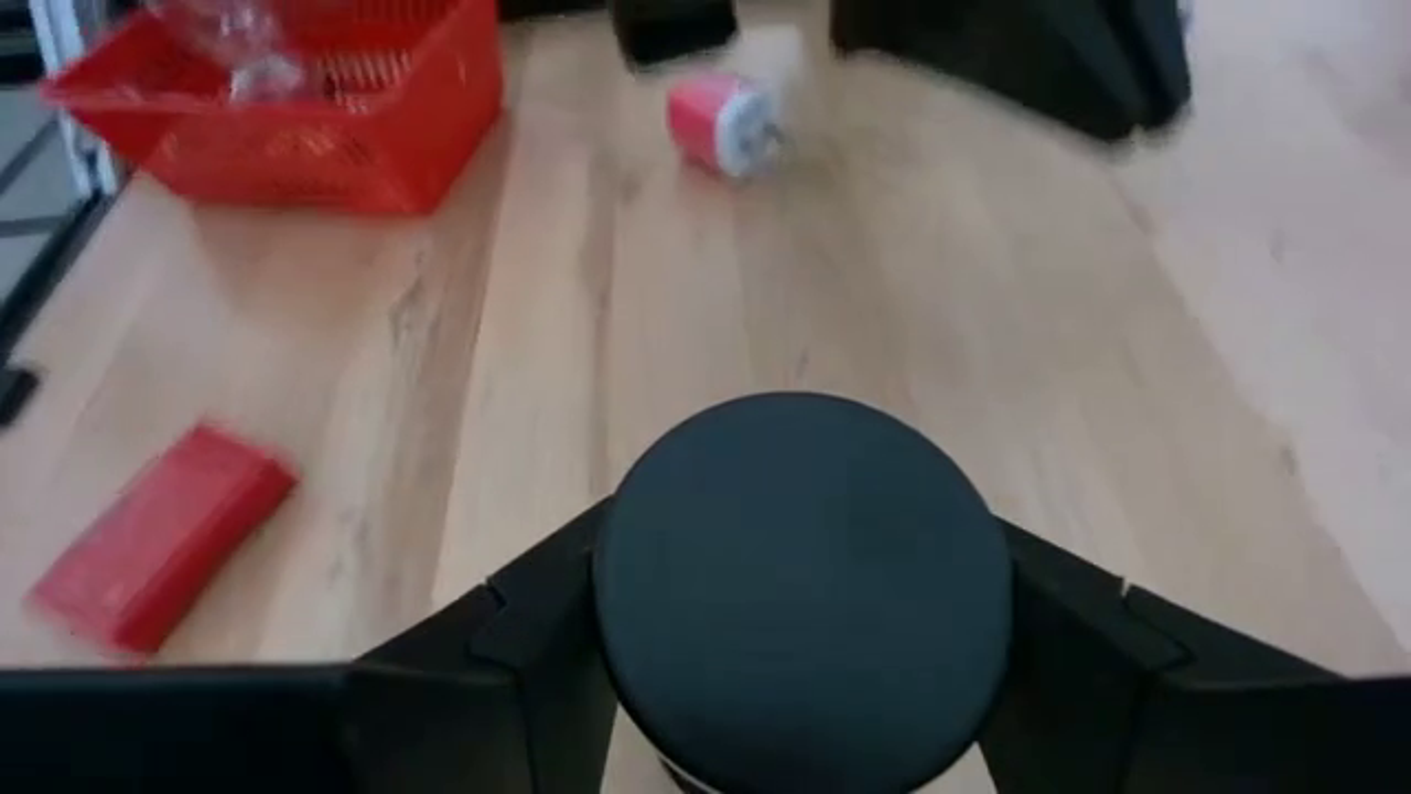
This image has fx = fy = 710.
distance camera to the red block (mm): 193
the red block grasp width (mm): 35
